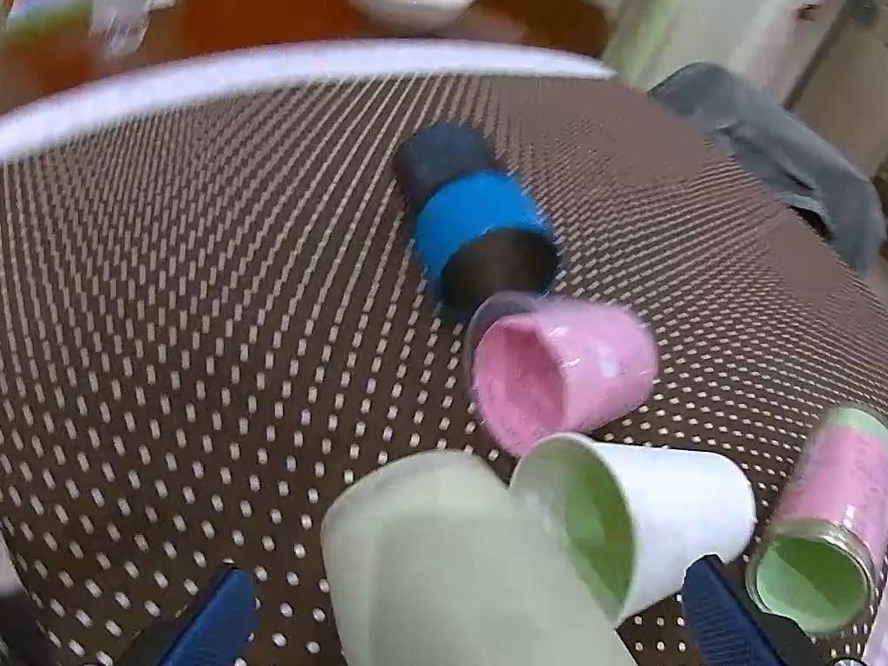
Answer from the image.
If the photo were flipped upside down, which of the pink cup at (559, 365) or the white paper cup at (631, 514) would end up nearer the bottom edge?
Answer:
the pink cup
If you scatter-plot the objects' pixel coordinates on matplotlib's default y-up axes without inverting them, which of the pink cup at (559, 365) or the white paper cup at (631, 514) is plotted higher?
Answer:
the white paper cup
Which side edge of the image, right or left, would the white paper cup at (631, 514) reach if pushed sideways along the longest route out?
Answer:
left
